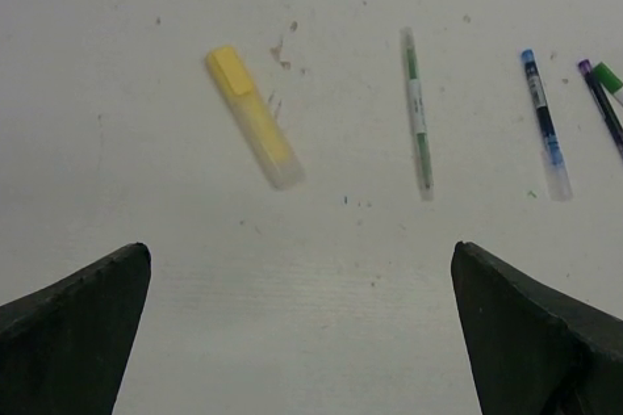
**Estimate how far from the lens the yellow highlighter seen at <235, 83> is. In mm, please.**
374 mm

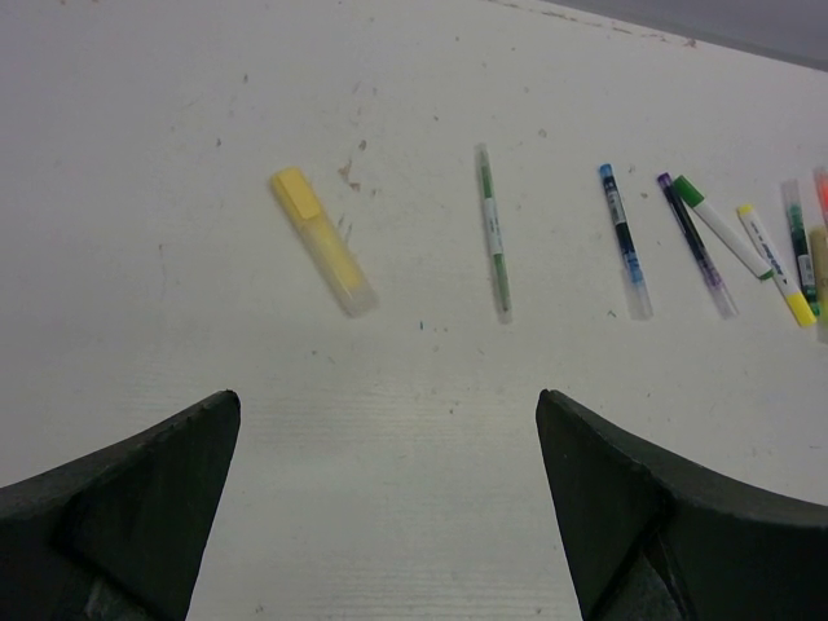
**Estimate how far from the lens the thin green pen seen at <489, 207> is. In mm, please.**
401 mm

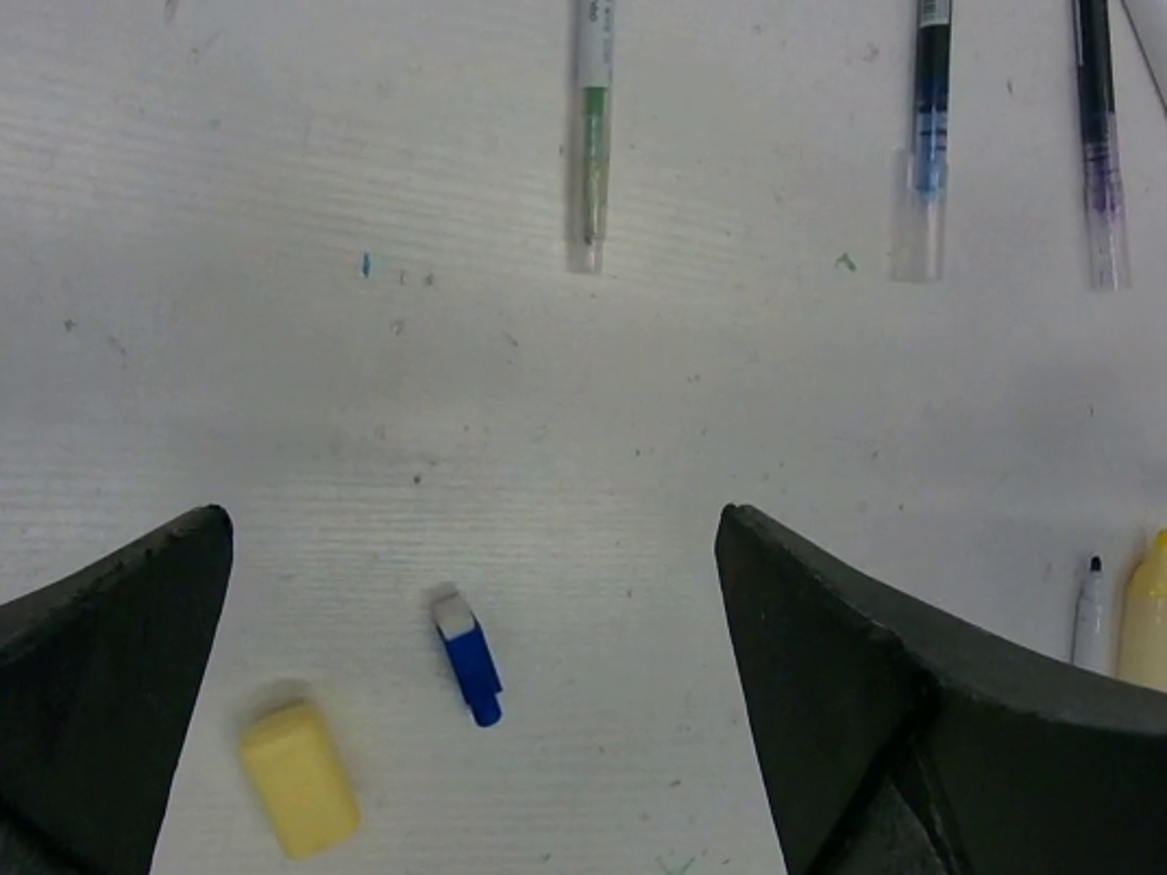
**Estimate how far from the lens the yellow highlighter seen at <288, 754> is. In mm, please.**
233 mm

